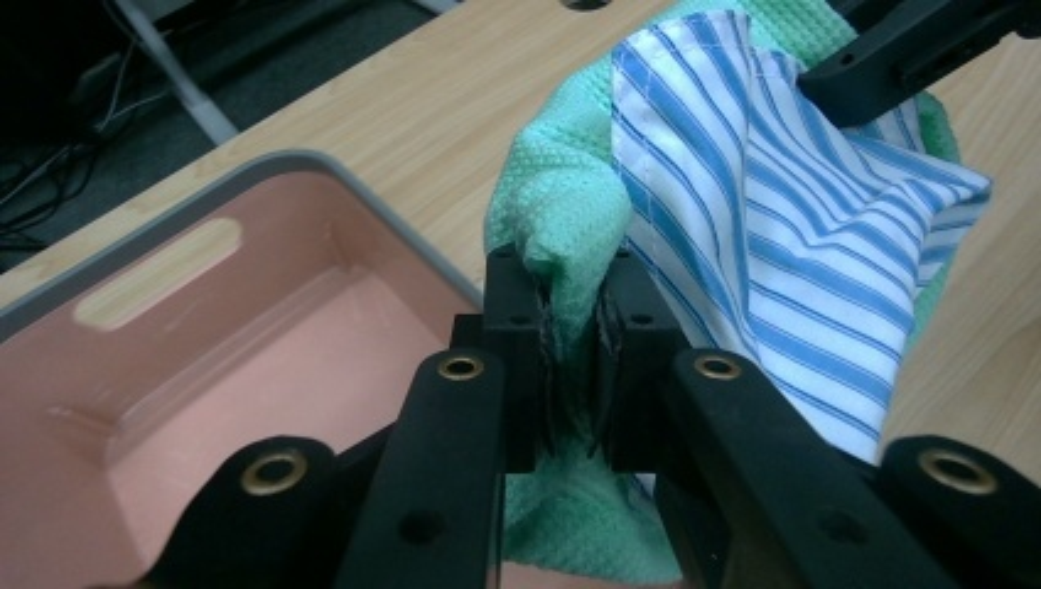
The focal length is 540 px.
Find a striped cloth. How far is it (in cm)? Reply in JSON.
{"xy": [804, 217], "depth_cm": 12.0}
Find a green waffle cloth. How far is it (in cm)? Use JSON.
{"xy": [583, 523], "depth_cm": 9.0}
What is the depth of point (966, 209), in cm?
14.6
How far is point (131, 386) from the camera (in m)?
0.283
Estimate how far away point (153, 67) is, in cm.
165.9
